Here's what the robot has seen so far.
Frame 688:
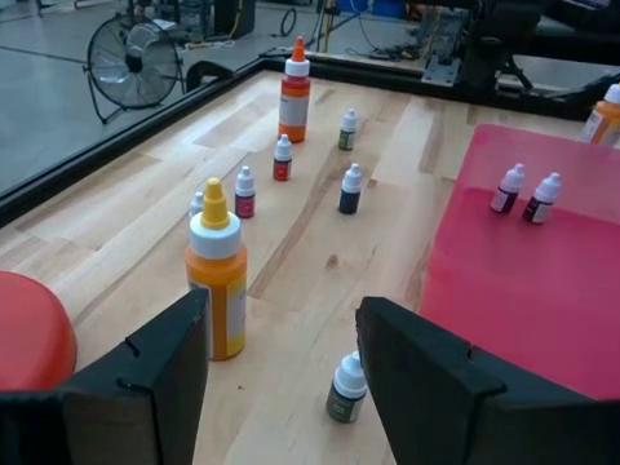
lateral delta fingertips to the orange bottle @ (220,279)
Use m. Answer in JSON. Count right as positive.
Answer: {"right_m": -0.027}
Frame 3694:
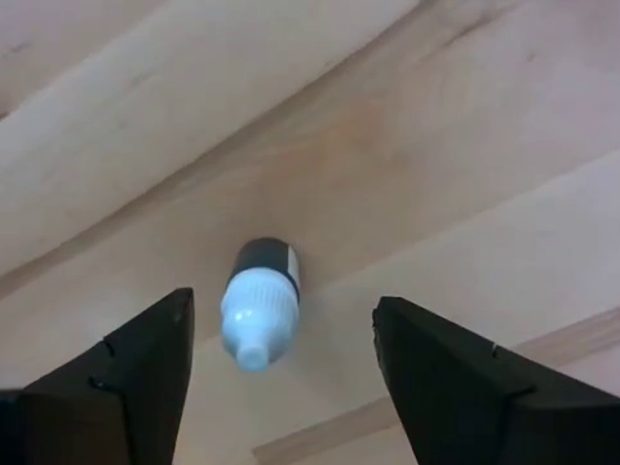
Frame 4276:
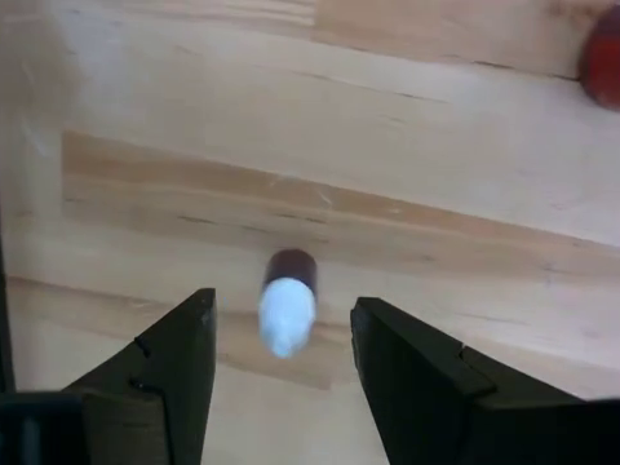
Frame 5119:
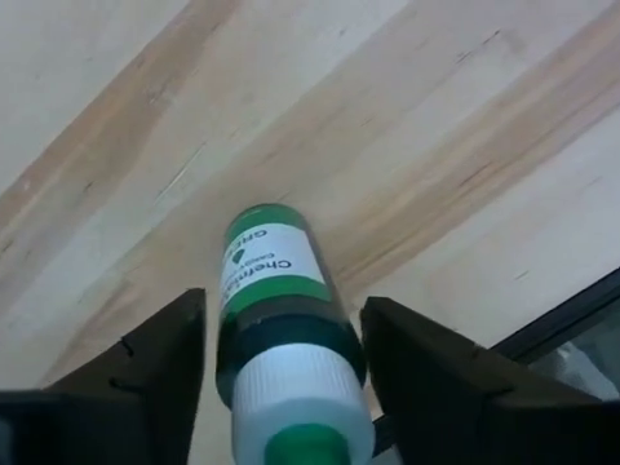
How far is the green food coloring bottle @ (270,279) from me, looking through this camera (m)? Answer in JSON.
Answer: {"result_m": 0.102}
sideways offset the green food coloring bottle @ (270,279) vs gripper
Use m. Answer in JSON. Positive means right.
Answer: {"right_m": -0.005}
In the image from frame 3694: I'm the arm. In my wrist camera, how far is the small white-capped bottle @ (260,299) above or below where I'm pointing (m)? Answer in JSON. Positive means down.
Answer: {"down_m": -0.004}
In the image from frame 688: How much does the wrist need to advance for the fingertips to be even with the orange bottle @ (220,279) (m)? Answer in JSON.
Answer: {"result_m": 0.110}
